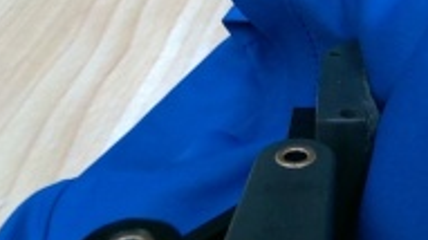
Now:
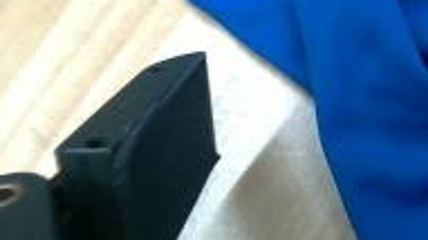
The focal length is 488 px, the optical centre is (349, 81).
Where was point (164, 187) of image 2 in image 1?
on the gripper
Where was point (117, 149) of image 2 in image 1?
on the gripper
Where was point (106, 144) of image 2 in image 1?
on the gripper
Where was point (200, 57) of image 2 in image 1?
on the gripper
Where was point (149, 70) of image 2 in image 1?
on the gripper
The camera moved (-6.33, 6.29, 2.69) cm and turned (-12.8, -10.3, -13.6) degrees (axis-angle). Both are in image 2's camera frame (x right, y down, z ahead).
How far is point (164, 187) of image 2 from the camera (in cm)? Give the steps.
Same point in image 1: it moves with the camera, so can't triangulate
Estimated depth: about 7.5 cm
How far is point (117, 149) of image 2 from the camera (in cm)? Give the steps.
Same point in image 1: it moves with the camera, so can't triangulate
Estimated depth: about 6.4 cm
